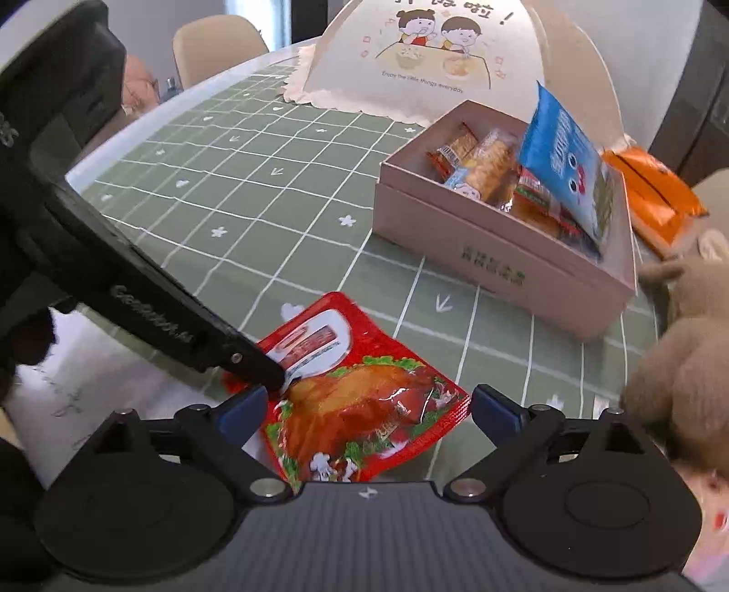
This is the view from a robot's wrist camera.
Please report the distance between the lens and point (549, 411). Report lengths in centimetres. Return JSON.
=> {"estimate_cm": 8.4}
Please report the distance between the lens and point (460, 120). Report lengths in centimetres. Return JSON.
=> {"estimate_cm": 32.5}
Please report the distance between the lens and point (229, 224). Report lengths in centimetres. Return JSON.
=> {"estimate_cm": 27.6}
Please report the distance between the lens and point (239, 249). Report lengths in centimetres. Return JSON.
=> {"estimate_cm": 25.9}
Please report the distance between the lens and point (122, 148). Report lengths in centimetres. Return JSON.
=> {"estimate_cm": 37.1}
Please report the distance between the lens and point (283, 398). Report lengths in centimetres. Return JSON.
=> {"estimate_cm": 17.5}
